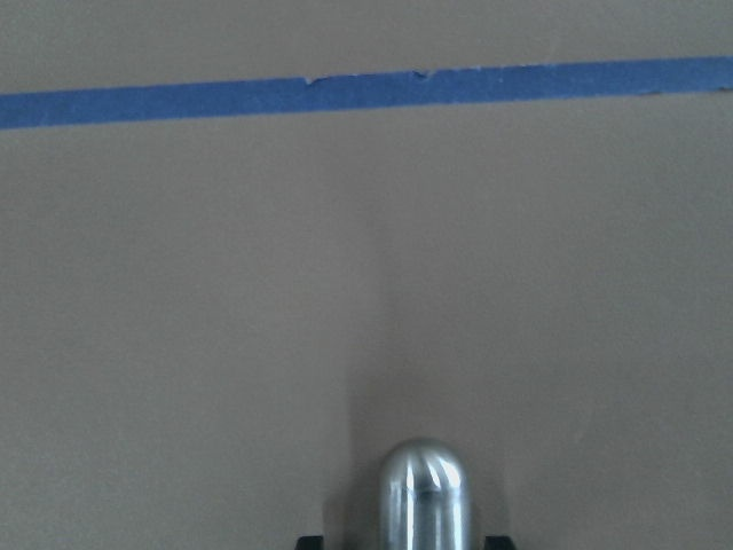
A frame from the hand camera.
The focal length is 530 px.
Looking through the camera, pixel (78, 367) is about 15.4 cm away.
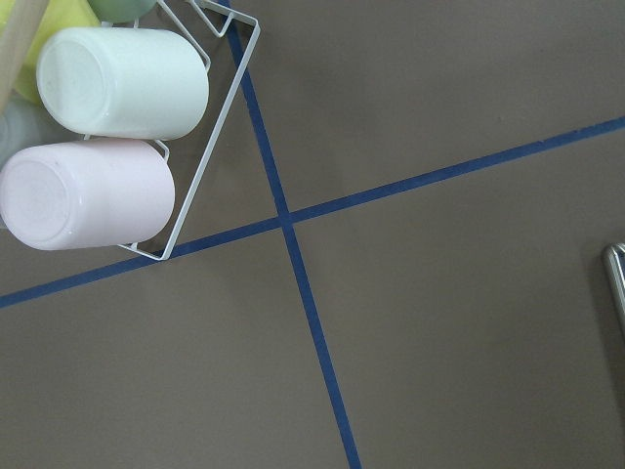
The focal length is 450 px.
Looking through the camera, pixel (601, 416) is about 38.4 cm away.
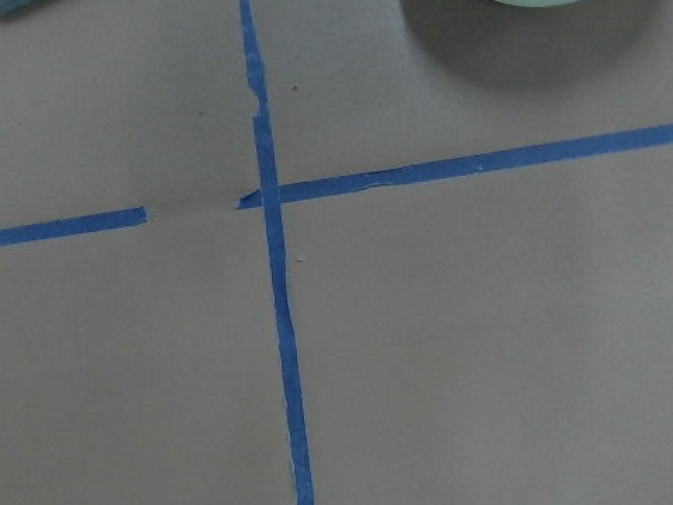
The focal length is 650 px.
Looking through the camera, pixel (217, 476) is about 35.1 cm away.
